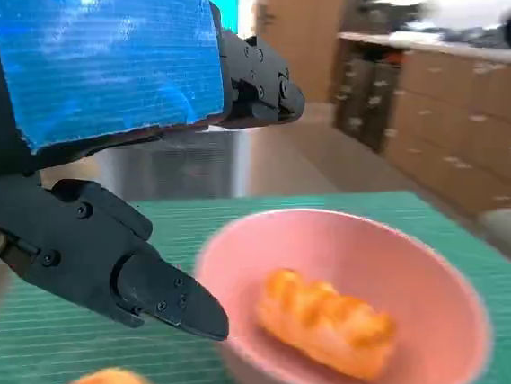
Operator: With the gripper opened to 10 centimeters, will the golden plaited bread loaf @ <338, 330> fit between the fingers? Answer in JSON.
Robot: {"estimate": true}
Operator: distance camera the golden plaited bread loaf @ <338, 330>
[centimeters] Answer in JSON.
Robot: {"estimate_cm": 25.5}
